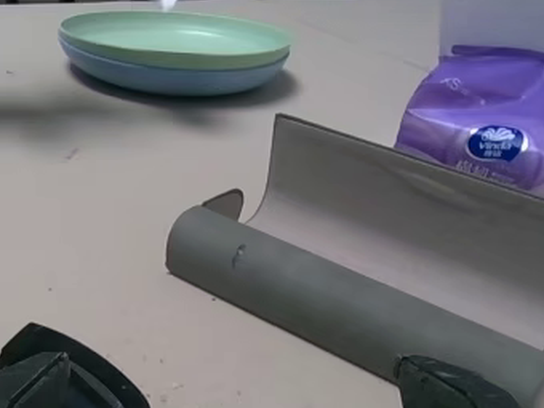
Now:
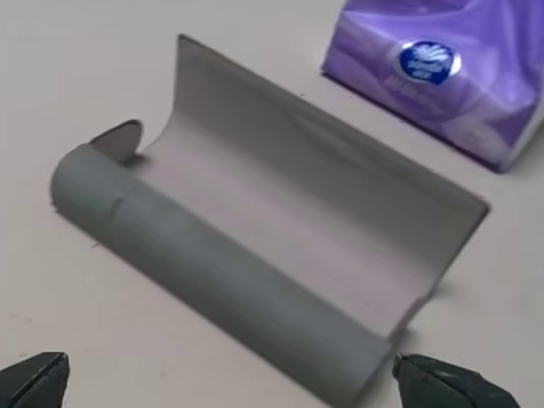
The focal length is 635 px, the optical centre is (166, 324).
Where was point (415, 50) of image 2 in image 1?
[482, 134]
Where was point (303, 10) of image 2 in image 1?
[356, 129]
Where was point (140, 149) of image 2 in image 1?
[241, 220]
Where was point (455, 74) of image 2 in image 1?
[525, 150]
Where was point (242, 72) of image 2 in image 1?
[340, 139]
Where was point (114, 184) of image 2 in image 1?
[233, 234]
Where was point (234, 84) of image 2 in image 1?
[332, 151]
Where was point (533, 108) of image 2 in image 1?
out of view
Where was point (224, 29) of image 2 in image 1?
hidden
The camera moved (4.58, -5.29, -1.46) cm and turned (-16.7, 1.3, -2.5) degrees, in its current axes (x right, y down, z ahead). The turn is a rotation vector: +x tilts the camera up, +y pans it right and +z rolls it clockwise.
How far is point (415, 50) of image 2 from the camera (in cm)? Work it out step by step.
Match in image 1: (482, 134)
Lens distortion: small
With the camera's turn undone = (482, 134) rotated by (16.7, -1.3, 2.5) degrees = (521, -73)
Parallax in y = -73 - 50 = -123 px
Pixels from centre = -73 - 324 = -397 px
Depth = (focal length * move down - pixels from centre * move ahead) / parallax = (635 * (-5.29) - (-397) * (-1.46)) / (-123) = (-3359.15 - 579.62) / (-123) = -3938.77 / (-123) = 32.0 cm
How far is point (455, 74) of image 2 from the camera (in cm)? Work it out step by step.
Match in image 1: (525, 150)
Lens distortion: small
With the camera's turn undone = (525, 150) rotated by (16.7, -1.3, 2.5) degrees = (564, -50)
Parallax in y = -50 - 74 = -124 px
Pixels from centre = -50 - 324 = -374 px
Depth = (focal length * move down - pixels from centre * move ahead) / parallax = (635 * (-5.29) - (-374) * (-1.46)) / (-124) = (-3359.15 - 546.04) / (-124) = -3905.19 / (-124) = 31.5 cm
